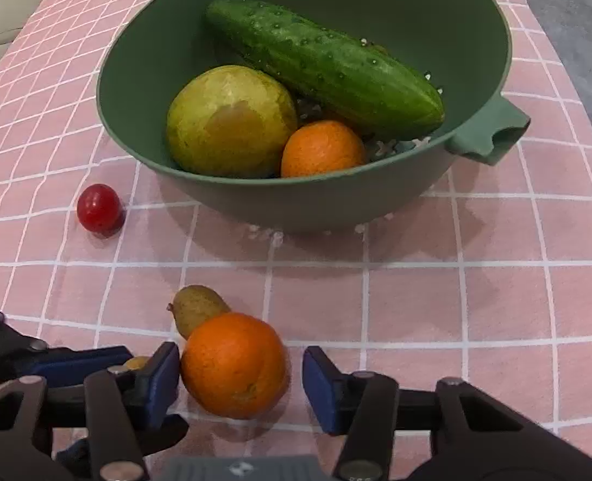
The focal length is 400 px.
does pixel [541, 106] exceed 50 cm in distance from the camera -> No
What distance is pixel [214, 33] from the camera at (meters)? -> About 0.224 m
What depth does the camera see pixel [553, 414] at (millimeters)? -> About 144 mm
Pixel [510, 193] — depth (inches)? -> About 7.7 in
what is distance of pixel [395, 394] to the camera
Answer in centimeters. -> About 8.7 cm
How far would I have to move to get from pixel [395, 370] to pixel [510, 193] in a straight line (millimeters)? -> About 112 mm
